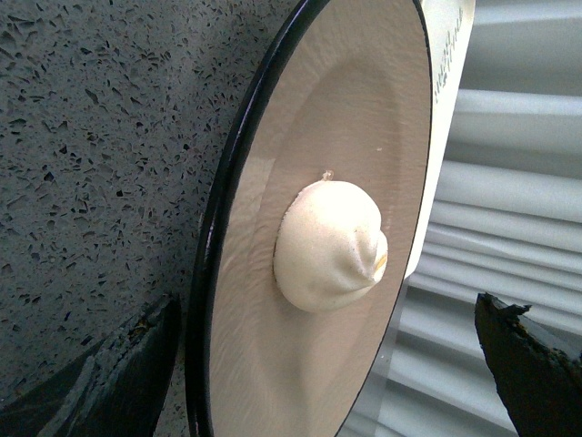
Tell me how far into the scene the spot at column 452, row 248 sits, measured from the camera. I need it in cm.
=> Estimated at 57.1 centimeters.
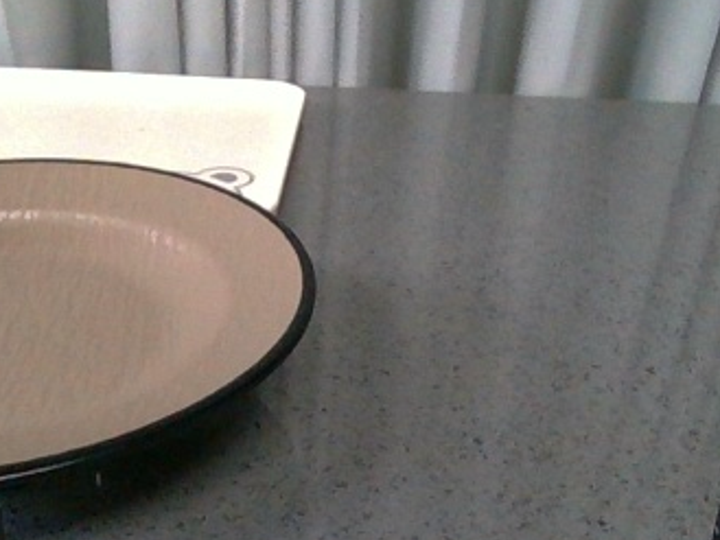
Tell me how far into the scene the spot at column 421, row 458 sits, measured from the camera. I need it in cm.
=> Estimated at 29.3 centimeters.
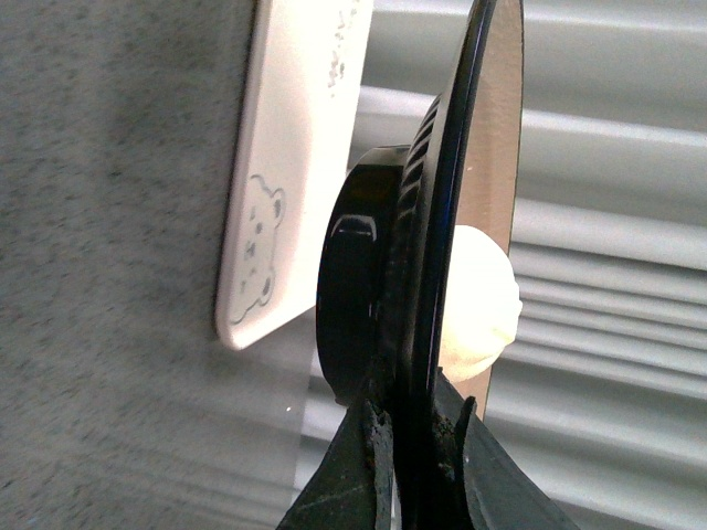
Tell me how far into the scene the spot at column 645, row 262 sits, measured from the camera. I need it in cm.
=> Estimated at 52.2 centimeters.
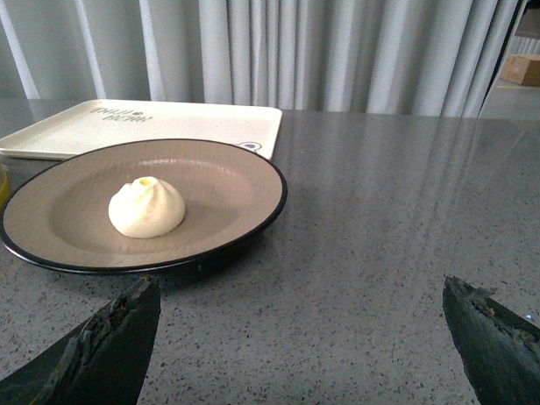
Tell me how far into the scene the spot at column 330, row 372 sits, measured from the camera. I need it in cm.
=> Estimated at 19.9 centimeters.
